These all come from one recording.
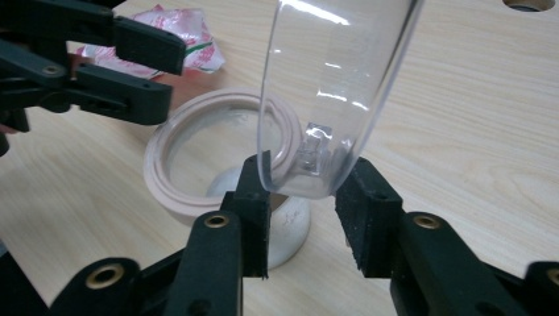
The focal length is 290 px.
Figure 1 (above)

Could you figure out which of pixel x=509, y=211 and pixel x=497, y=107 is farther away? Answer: pixel x=497, y=107
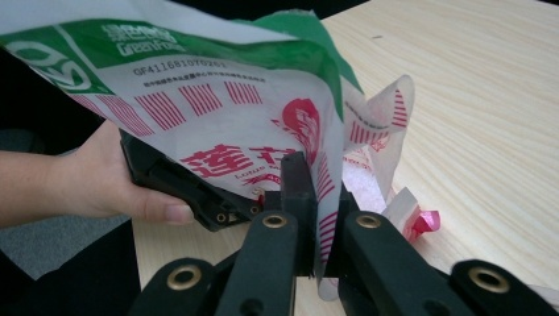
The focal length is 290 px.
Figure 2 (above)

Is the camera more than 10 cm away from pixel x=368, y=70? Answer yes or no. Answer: yes
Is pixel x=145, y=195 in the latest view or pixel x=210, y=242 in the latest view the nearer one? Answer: pixel x=145, y=195 in the latest view
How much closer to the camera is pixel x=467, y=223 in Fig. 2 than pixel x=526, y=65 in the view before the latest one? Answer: 5.5 cm
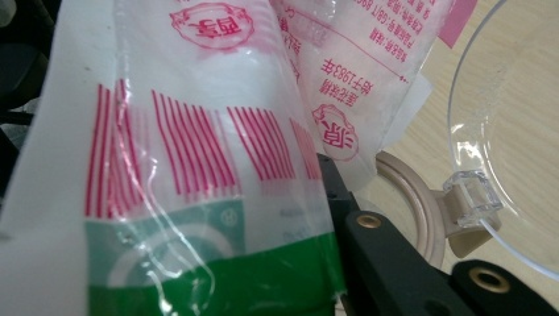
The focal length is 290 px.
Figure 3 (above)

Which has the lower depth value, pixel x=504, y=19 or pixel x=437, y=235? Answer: pixel x=437, y=235
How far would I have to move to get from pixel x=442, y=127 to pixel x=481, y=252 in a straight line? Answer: 10.5 cm
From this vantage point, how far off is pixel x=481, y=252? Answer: 19.0 cm
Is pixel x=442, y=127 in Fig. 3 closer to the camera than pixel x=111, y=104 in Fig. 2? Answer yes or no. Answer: no
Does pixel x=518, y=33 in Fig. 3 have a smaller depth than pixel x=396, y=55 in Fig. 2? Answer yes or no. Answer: yes
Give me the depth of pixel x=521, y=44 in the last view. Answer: 28.0 cm
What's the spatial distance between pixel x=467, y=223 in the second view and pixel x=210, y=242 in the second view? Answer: 20.4 cm
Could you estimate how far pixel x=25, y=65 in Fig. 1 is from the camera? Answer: 11.8 cm
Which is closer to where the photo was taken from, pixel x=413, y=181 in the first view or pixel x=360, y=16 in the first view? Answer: pixel x=360, y=16 in the first view
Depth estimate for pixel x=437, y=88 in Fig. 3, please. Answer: 26.7 cm
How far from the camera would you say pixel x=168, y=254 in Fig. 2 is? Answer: 24.3 cm
